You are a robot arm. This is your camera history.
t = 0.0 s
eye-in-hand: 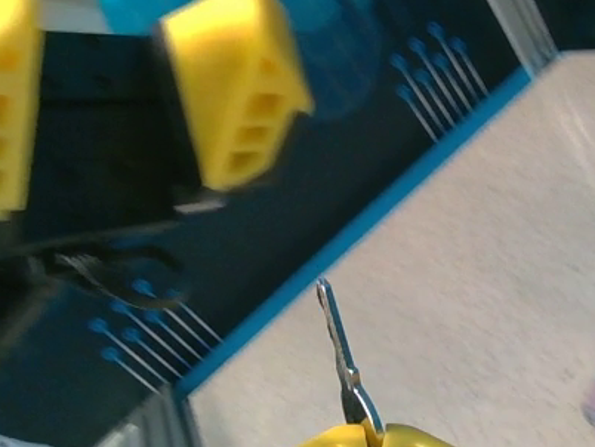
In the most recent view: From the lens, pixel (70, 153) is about 19cm away.
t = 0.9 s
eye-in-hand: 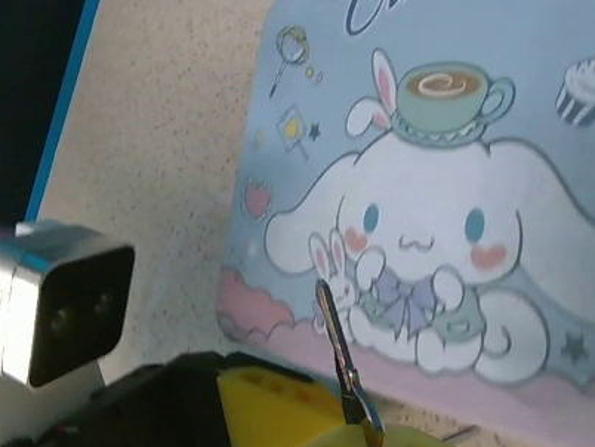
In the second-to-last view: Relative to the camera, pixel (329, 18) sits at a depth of 78cm.
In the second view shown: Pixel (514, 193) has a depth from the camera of 13cm.
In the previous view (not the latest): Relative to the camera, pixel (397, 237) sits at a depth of 72cm.
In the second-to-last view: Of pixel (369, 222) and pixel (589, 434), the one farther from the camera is pixel (369, 222).
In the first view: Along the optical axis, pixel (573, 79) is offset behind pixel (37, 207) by 55cm.
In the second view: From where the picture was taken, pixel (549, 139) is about 12cm away.
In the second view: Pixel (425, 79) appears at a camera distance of 15cm.
